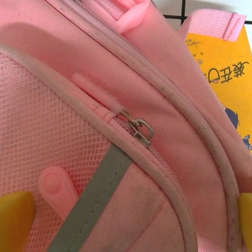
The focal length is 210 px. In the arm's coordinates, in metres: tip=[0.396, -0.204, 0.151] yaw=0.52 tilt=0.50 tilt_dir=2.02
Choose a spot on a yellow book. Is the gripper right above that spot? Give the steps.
Yellow book: pixel (238, 94)
Going straight down, the gripper lands at: (135, 202)
Gap right in the image ≈ 0.119 m
Gap up in the image ≈ 0.075 m
Image right, in the arm's axes = (cos(yaw), sin(yaw)) = (cos(0.52), sin(0.52)) = (0.868, 0.497)
Image up, in the arm's axes = (-sin(yaw), cos(yaw)) = (-0.497, 0.868)
Move = gap right * image right + gap up * image up = 0.119 * (0.868, 0.497) + 0.075 * (-0.497, 0.868) = (0.066, 0.124) m
Target = tip + move = (0.396, -0.204) + (0.066, 0.124) = (0.462, -0.080) m
Length of the move = sqrt(0.066^2 + 0.124^2) = 0.140 m
Lined up (within 0.02 m)? 0.140 >= 0.02, so no
